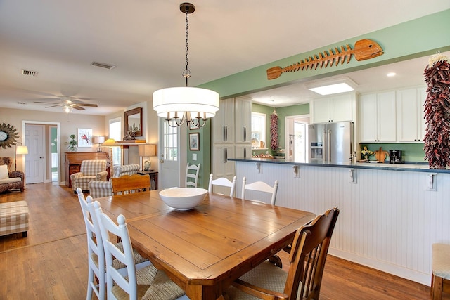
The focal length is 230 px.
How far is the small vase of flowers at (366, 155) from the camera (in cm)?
515.6
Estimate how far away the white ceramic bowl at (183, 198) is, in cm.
186.0
